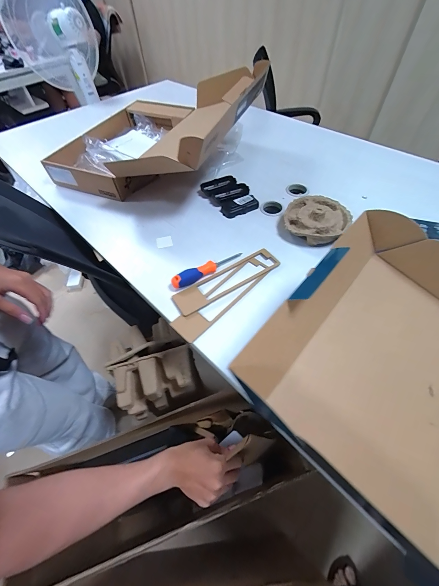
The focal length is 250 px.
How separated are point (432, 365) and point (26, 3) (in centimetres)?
182.9

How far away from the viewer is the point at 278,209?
0.714m

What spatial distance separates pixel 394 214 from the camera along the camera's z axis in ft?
1.188

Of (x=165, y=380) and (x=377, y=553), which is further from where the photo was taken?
(x=377, y=553)

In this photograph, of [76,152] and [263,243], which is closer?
[263,243]

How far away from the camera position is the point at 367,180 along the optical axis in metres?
0.886

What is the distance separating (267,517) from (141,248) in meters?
1.098

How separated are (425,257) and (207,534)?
1.154 metres

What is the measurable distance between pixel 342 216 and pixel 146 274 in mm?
539

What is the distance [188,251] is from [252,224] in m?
0.191

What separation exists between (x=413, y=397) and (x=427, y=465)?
0.072 metres

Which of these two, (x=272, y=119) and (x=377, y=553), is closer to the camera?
(x=377, y=553)

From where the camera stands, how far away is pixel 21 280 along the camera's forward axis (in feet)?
1.383

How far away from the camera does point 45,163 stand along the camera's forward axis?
737 mm

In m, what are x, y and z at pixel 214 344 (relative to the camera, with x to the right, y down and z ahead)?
(-0.009, 0.100, 0.483)

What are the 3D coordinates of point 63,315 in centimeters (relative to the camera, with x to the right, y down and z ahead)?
(-80.8, 11.6, 129.8)

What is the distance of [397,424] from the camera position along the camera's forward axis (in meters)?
0.305

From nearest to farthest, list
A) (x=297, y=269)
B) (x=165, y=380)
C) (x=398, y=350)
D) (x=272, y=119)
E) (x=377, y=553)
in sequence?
1. (x=398, y=350)
2. (x=297, y=269)
3. (x=165, y=380)
4. (x=377, y=553)
5. (x=272, y=119)

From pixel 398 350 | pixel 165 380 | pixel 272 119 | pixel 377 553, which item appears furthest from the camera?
pixel 272 119

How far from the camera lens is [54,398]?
592 millimetres

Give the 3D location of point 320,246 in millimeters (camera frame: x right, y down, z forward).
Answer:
(244, -111, 605)

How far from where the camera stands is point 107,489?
1.156ft

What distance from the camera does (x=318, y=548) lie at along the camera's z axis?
0.839 meters
